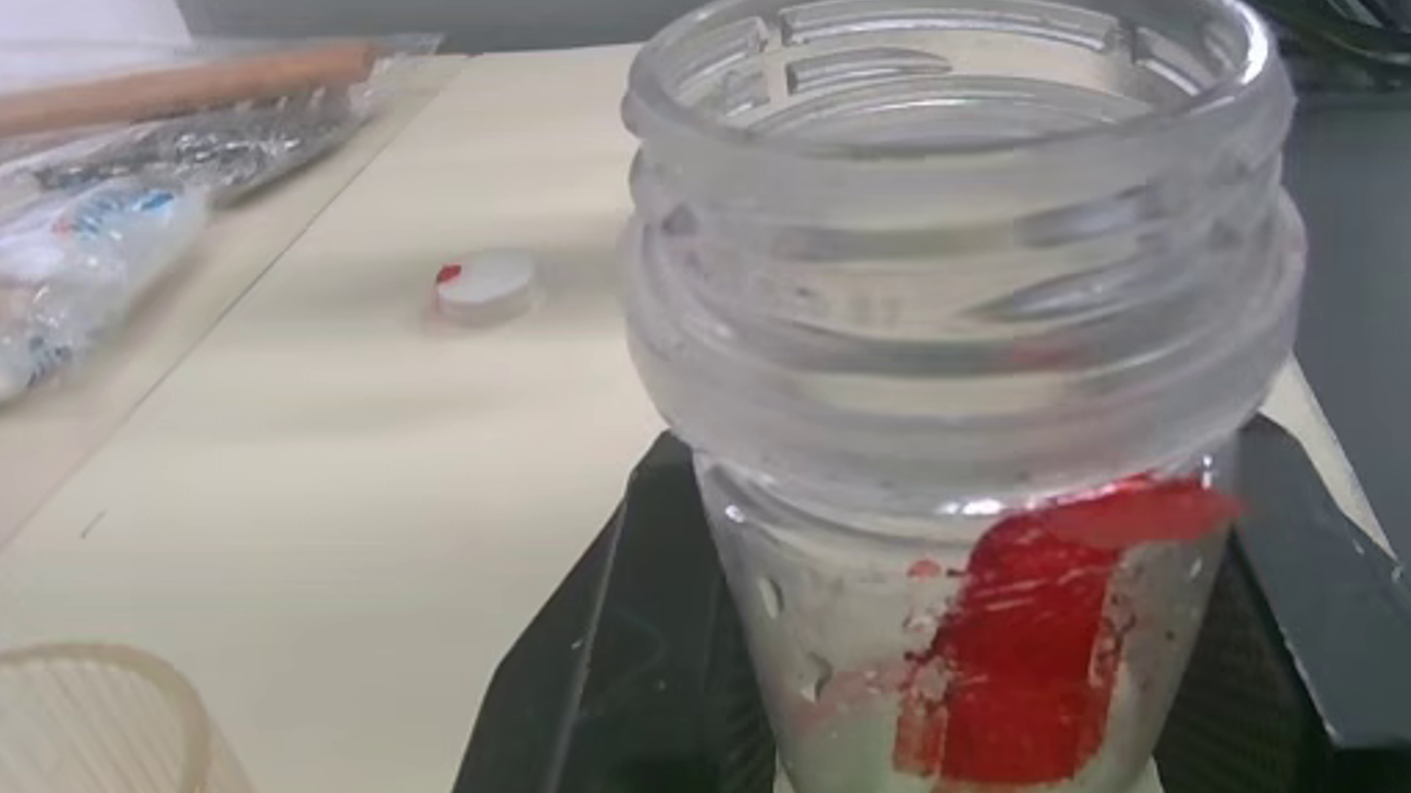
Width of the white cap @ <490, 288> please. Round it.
0.04m
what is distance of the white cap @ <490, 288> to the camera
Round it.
0.40m
